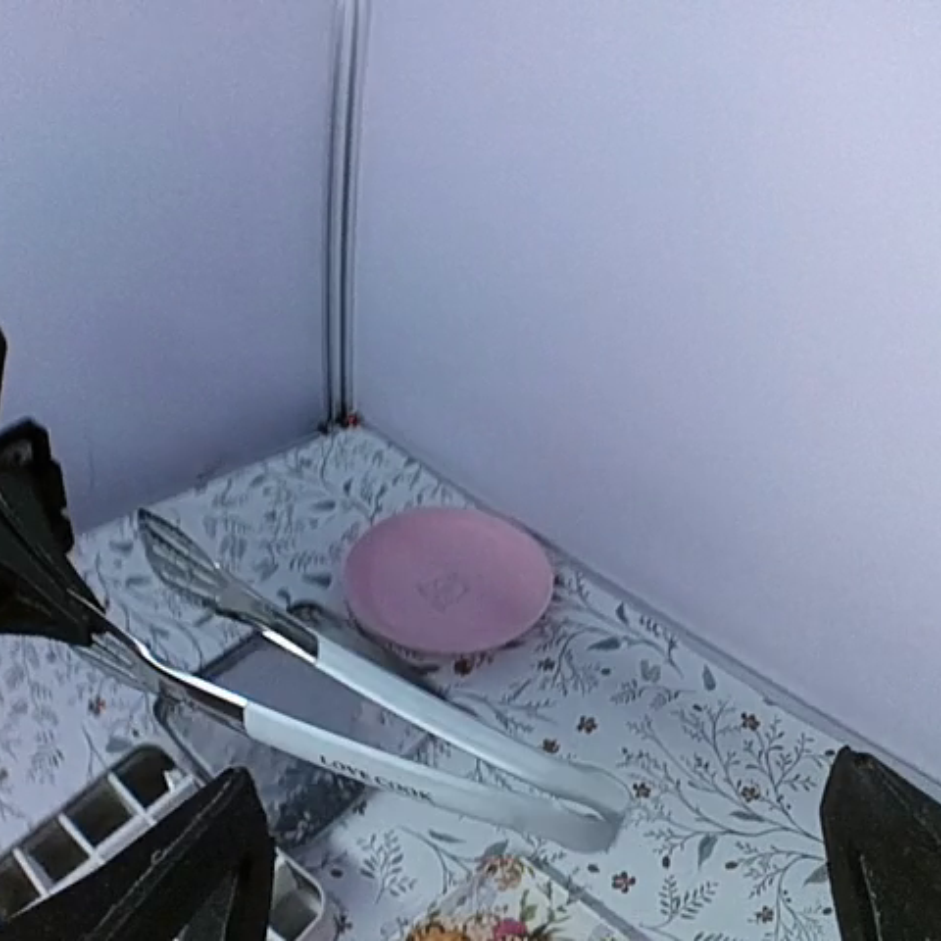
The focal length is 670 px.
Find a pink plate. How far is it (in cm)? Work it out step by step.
Location: (445, 579)
Edges: (347, 607), (546, 554)
Apparent size = sqrt((546 - 347)^2 + (607 - 554)^2) = 206 px
True size ≈ 19.9 cm
Depth = focal length * true size / apparent size = 670 * 19.9 / 206 = 64.7 cm
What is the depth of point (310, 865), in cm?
38.2
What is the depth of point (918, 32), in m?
0.329
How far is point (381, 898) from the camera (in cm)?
37.2
